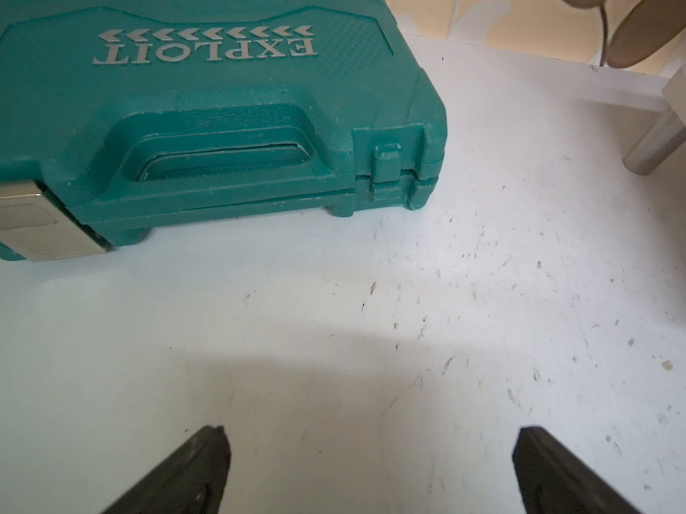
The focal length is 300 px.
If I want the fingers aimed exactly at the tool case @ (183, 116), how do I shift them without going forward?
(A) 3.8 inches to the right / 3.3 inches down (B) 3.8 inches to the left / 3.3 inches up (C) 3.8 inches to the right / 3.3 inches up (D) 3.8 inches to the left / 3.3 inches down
(B) 3.8 inches to the left / 3.3 inches up
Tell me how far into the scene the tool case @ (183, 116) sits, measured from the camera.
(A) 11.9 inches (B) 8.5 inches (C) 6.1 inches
(C) 6.1 inches
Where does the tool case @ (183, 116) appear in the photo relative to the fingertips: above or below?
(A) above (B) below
(A) above
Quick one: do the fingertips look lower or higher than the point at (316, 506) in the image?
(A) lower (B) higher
(B) higher
